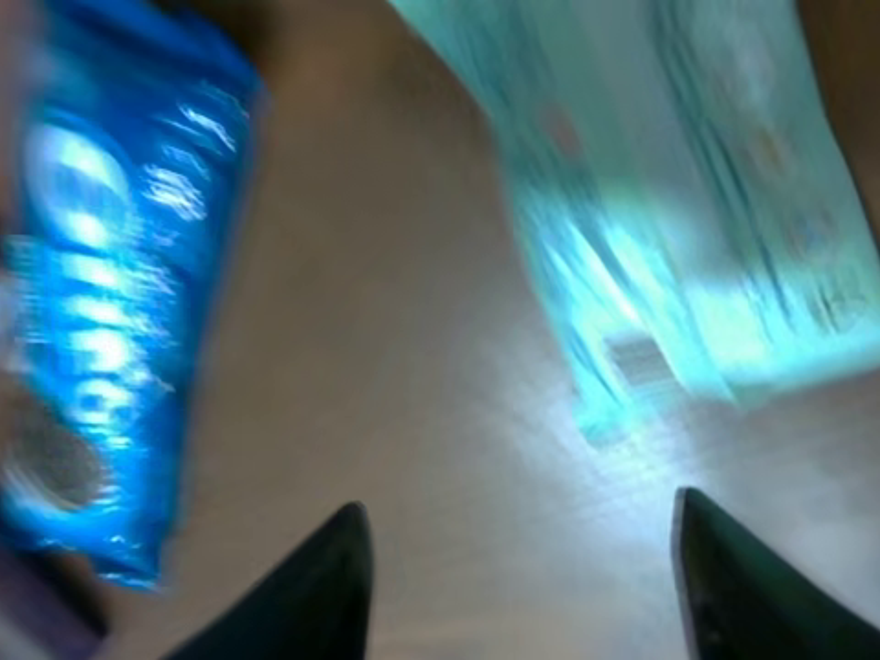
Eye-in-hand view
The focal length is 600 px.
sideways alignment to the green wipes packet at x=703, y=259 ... 4.9 cm to the right
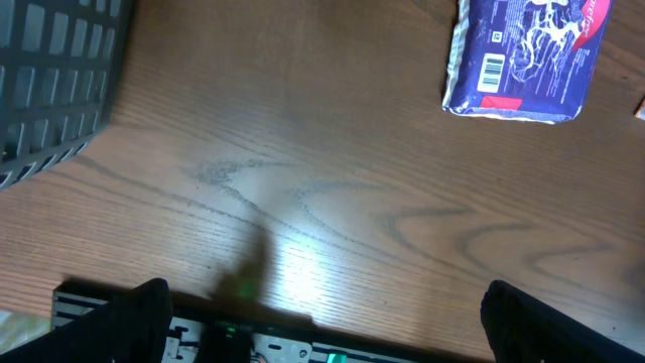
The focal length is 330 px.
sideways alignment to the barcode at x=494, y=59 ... 15.3 cm to the right
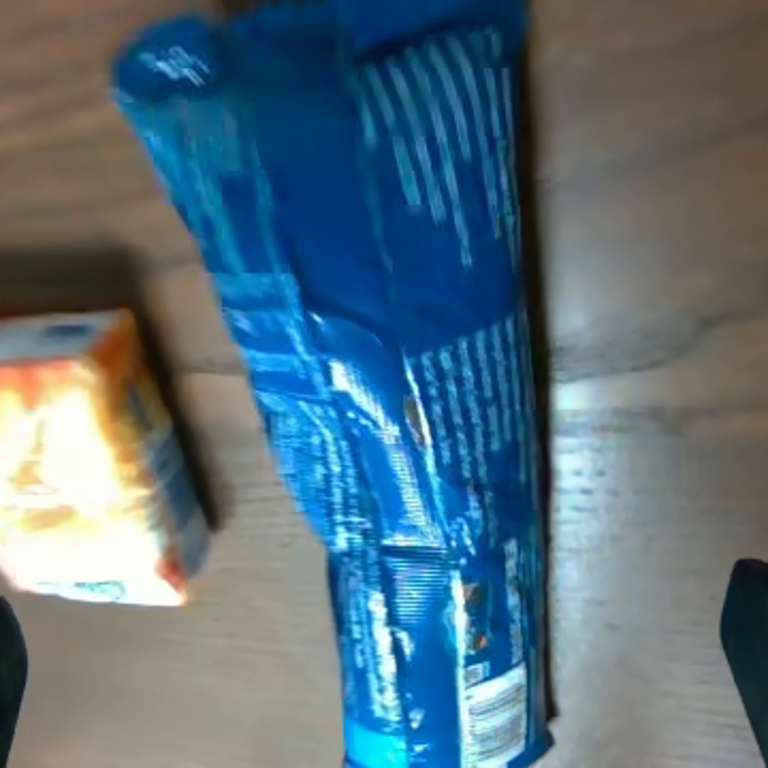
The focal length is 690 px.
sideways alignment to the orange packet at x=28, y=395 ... 6.9 cm to the left
